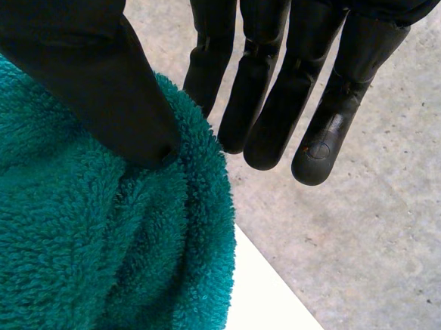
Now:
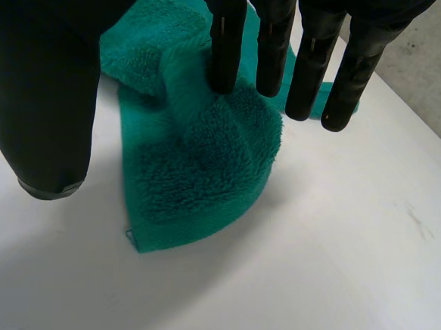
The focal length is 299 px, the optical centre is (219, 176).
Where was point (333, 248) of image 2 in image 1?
out of view
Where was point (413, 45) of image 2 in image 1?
[239, 178]
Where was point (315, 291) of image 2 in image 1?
out of view
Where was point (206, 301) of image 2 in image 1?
out of view
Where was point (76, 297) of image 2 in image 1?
out of view
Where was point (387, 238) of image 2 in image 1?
out of view
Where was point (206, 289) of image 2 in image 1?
out of view
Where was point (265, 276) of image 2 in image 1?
out of view
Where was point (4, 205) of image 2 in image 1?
out of view
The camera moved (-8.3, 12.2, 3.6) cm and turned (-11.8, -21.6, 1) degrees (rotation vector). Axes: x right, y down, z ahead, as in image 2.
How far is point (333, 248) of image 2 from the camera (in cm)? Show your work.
Match in image 1: out of view, so can't triangulate
Depth ≈ 21.0 cm
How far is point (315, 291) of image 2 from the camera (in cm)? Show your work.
Match in image 1: out of view, so can't triangulate
Depth ≈ 17.7 cm
